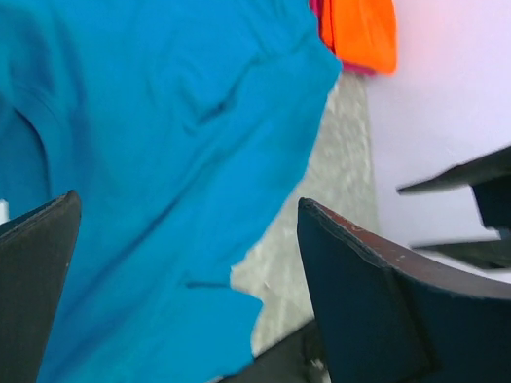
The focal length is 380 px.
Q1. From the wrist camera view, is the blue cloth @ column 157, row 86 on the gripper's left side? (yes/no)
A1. yes

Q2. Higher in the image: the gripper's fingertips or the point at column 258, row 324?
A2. the gripper's fingertips

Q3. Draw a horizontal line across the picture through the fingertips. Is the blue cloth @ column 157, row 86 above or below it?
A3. above

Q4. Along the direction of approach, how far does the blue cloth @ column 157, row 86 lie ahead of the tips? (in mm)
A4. 198

